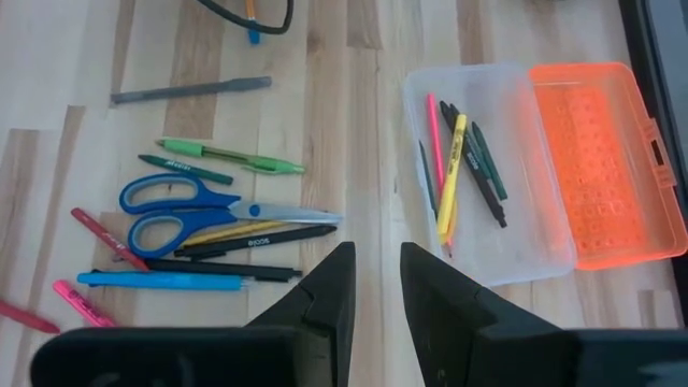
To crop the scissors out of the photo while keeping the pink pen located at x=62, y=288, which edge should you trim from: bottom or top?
Top
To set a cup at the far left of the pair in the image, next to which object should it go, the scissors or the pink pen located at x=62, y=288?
The pink pen
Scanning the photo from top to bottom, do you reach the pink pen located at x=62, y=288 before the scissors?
No
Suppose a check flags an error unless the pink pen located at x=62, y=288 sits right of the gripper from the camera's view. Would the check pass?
No
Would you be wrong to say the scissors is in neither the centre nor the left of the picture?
Yes
